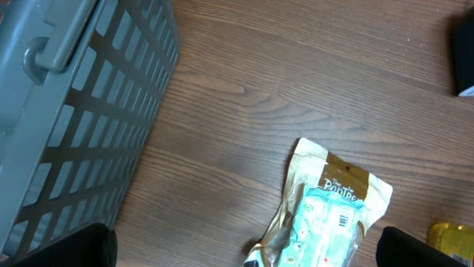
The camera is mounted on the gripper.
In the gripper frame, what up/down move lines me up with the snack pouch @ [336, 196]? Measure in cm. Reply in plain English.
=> The up/down offset of the snack pouch @ [336, 196] from the tool axis, in the gripper frame, is 14.3 centimeters down.
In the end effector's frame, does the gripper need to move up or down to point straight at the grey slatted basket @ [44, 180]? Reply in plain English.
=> To aim directly at the grey slatted basket @ [44, 180], the end effector must shift, in its own frame, down.
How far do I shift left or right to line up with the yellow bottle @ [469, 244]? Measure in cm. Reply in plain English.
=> I need to move sideways to line up with the yellow bottle @ [469, 244], and the move is 28.6 centimeters to the right.
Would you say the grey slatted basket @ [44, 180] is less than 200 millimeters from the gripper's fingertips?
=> yes
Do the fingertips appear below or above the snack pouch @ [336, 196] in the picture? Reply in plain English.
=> The fingertips appear below the snack pouch @ [336, 196] in the picture.
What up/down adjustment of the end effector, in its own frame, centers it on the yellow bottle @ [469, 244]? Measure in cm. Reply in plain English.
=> The TCP, moving up or down in the gripper's own frame to center on the yellow bottle @ [469, 244], needs to go 19.1 centimeters down.
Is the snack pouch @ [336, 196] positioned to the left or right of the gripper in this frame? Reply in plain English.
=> In the photo, the snack pouch @ [336, 196] is found to the right of the gripper.
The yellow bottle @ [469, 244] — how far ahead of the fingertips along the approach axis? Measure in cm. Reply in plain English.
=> The approach-axis offset between the TCP and the yellow bottle @ [469, 244] is 17.8 centimeters.
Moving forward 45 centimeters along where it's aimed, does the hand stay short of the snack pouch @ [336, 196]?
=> no
